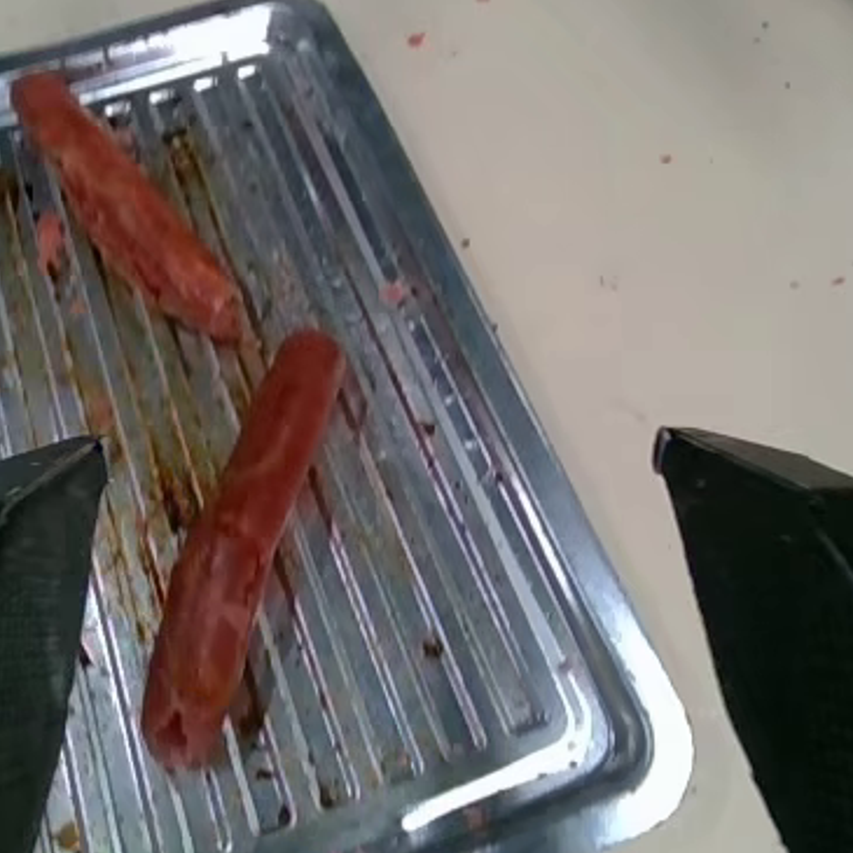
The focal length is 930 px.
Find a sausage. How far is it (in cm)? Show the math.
Position in the image: (216, 585)
Edge pixels: (160, 760), (306, 331)
Size in pixels = √((306 − 160)² + (760 − 331)²) = 453 px
Actual size ≈ 9.7 cm
Distance from the camera = focal length × actual size ÷ size in pixels = 930 × 9.7 ÷ 453 = 19.9 cm
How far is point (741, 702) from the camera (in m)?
0.082
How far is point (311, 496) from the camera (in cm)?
20.8
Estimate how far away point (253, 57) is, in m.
0.268
